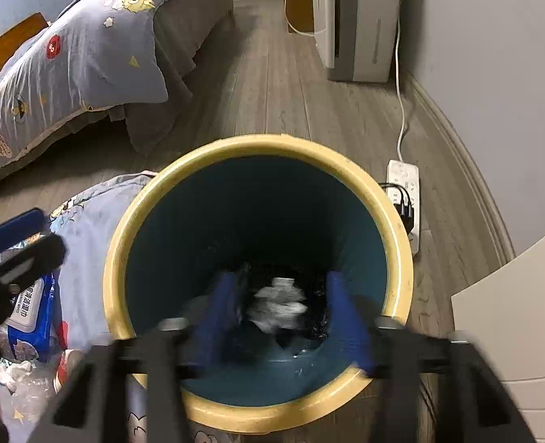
What's the range from the camera to the blue cartoon quilt at (86,243)?
Answer:
23.9 cm
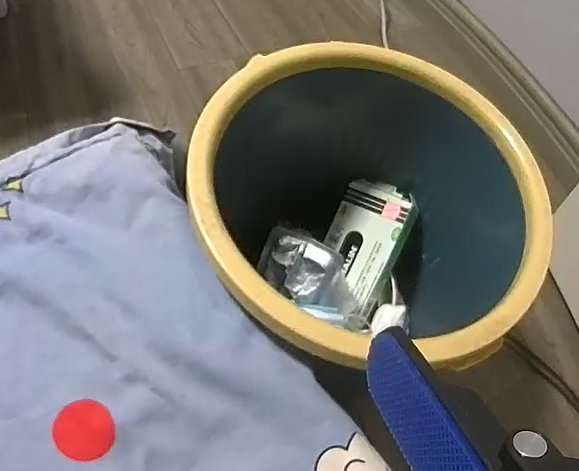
What's the range from the camera to the blue cartoon-print bedspread at (13,313)?
Answer:
27.9 cm
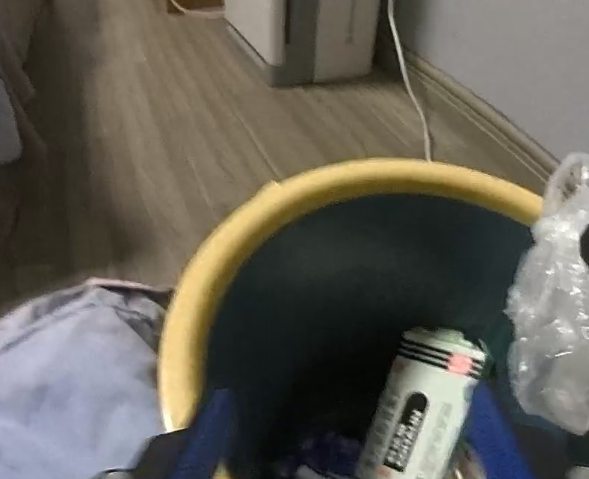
What's the range from the camera to the bin at (203,305)?
Answer:
20.3 cm
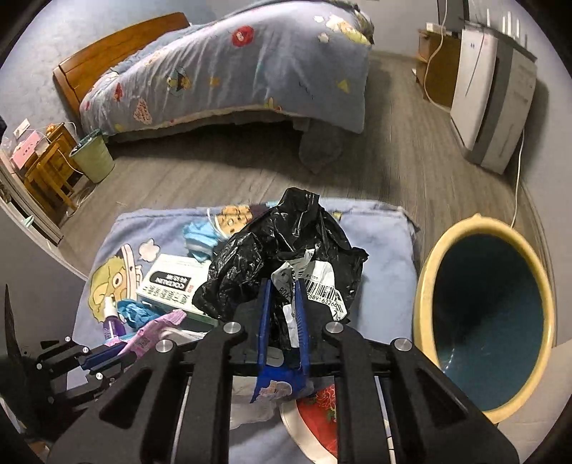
What's the range from the camera to the grey wooden floor at (228,178)?
Answer:
73.2 cm
